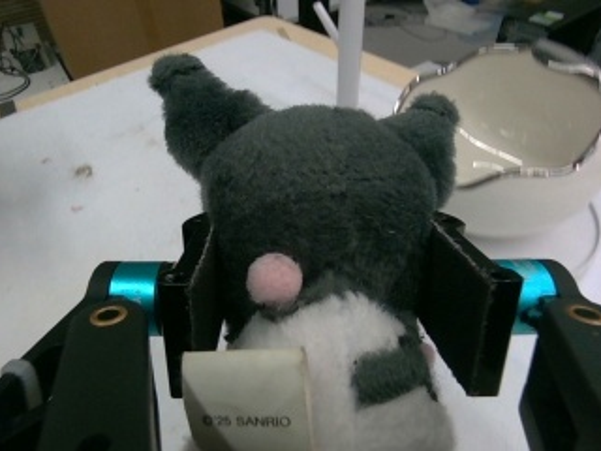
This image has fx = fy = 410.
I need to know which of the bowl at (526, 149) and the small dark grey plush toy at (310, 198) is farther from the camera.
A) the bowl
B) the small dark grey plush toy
A
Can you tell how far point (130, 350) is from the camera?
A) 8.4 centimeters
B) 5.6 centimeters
B
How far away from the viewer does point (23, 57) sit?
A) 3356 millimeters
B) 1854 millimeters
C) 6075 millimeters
B
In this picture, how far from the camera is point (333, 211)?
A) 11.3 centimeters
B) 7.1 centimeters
B
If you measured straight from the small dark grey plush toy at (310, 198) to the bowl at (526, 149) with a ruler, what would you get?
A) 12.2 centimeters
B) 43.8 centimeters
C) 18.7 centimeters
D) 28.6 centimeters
D
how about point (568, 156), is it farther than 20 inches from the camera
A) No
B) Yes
A
